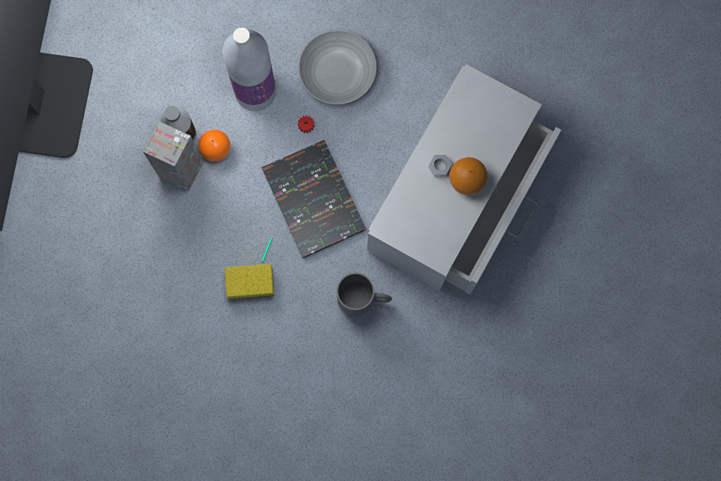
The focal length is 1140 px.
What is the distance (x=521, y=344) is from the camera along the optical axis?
90.71 inches

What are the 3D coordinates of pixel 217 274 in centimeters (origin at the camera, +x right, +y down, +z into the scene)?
(-29.3, 7.0, 232.9)

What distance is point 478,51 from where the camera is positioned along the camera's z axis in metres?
2.432

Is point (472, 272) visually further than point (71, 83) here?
No

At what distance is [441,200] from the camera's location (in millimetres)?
2193

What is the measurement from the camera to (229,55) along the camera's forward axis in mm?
2160

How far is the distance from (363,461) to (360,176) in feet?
1.917

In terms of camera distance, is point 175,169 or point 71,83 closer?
point 175,169

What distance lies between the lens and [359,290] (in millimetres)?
2320

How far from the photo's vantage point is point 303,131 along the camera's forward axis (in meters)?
2.382

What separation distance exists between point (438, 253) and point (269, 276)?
0.357 meters

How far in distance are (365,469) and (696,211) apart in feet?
2.839

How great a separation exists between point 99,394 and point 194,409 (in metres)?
0.192

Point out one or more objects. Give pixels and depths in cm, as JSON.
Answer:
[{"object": "bowl", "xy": [337, 67], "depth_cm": 241.9}, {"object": "book", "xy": [313, 198], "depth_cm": 234.9}]

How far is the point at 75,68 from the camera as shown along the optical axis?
2408mm

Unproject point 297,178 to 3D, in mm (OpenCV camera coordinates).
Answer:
(-131, -128, 2358)

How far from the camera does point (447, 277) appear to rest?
2.283m
